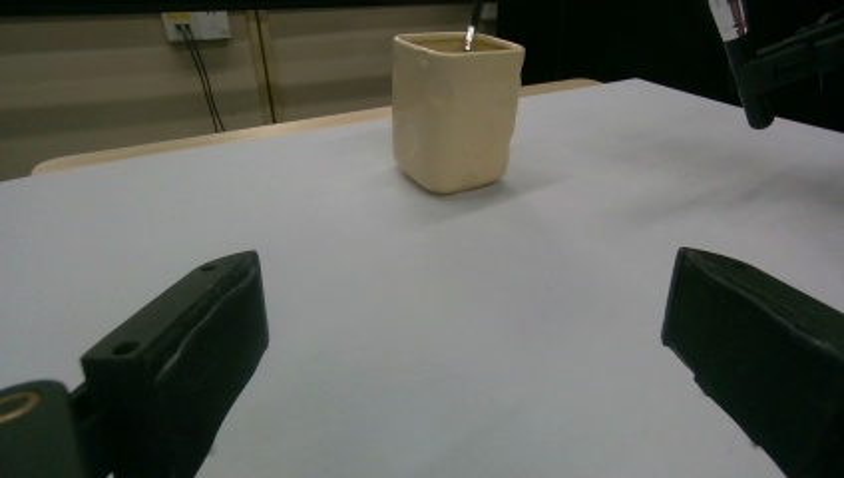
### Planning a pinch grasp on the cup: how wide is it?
0.10 metres

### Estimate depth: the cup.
0.29 metres

